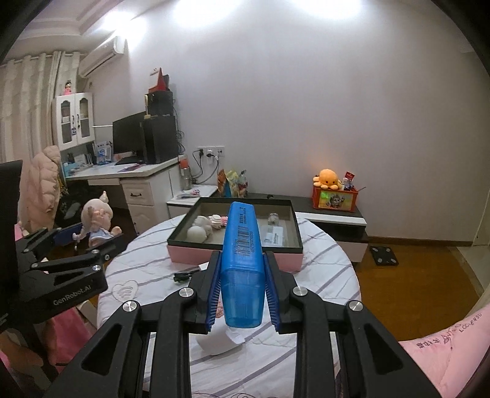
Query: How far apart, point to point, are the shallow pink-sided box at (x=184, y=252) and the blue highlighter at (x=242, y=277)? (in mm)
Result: Looks like 304 millimeters.
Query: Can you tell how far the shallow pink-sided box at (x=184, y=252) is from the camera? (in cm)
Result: Its depth is about 37.2 centimeters.
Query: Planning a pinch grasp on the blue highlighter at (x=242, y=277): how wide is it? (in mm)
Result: Looks like 25 millimeters.
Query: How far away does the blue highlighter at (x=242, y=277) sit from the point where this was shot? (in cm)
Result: Depth: 9.7 centimeters.
